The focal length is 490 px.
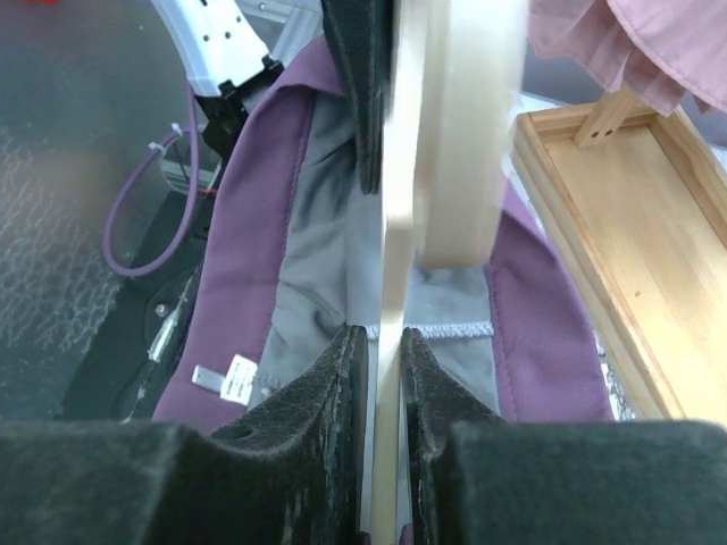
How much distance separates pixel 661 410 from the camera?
0.448 meters

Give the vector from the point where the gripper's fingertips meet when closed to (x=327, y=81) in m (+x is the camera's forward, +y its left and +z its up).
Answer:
(0.063, 0.021, 0.102)

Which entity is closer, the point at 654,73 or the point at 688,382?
the point at 654,73

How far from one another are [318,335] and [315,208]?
0.066m

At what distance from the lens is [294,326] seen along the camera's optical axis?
0.850ft

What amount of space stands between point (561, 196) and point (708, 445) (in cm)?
55.5

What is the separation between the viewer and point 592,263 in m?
0.505

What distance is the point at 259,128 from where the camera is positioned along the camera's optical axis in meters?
0.246

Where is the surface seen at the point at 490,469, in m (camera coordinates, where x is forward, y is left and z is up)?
(0.035, -0.009, -0.014)

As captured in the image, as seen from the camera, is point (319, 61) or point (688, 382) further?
point (688, 382)

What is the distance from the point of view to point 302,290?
259mm

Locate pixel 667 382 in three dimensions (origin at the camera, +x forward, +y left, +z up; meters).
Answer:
(0.451, -0.293, -0.106)

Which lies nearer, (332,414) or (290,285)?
(332,414)

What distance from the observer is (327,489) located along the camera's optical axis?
93 millimetres

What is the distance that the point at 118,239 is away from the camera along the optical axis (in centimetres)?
52.9

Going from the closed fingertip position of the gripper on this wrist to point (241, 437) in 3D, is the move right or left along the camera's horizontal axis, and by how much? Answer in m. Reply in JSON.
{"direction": "left", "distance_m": 0.024}

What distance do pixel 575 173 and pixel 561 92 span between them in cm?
16.1

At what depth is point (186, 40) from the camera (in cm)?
41.5

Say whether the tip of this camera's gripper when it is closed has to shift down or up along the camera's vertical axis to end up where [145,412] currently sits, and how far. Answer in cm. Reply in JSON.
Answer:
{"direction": "down", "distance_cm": 10.7}

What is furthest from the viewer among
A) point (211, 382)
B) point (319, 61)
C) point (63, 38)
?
point (63, 38)

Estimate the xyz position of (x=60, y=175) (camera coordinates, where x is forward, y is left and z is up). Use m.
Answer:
(0.558, 0.328, 0.106)

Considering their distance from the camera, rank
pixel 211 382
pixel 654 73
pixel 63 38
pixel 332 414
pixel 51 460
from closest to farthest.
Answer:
pixel 51 460, pixel 332 414, pixel 211 382, pixel 654 73, pixel 63 38

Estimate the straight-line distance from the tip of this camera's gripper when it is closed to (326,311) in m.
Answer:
0.112

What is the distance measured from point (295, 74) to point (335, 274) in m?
0.096

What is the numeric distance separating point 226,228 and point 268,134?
0.052 metres

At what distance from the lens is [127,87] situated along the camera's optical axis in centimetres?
62.0

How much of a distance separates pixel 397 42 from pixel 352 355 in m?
0.102
